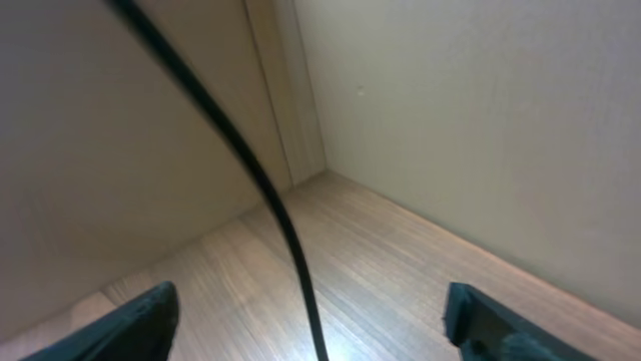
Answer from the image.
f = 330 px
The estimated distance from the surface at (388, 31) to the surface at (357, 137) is 0.25 meters.
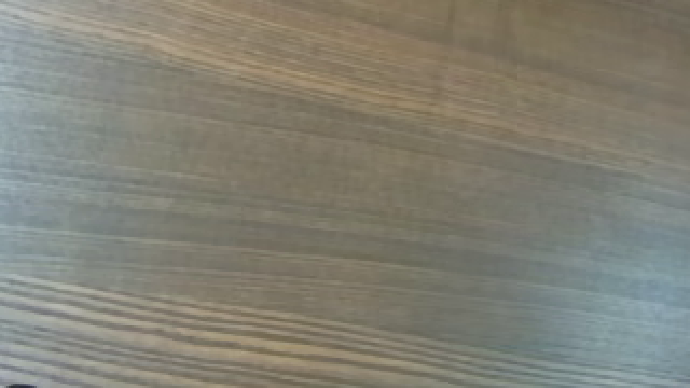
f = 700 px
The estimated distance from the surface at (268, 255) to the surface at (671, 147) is 0.27 meters.
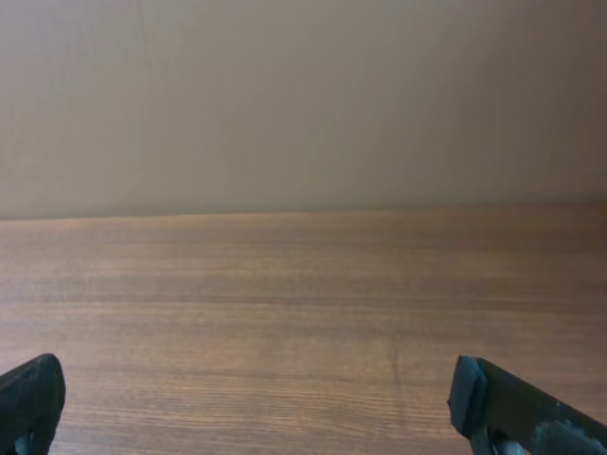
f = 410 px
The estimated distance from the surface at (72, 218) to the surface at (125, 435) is 0.48 meters.
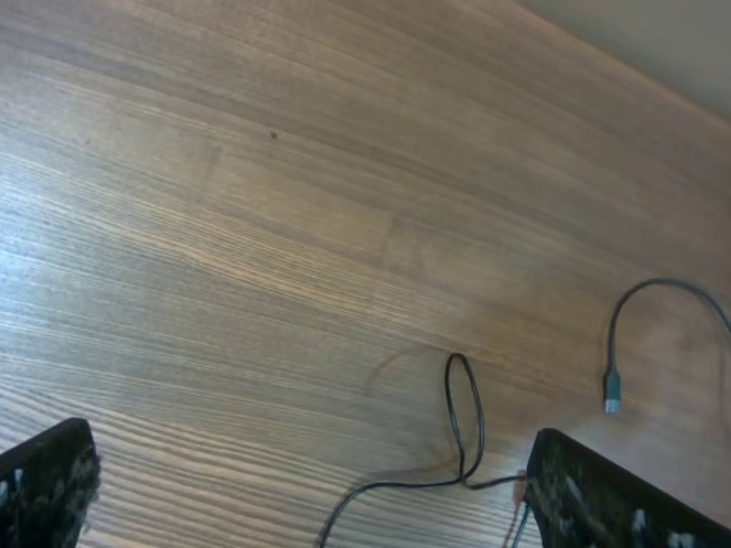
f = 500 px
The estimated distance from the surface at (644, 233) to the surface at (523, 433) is 0.27 meters.
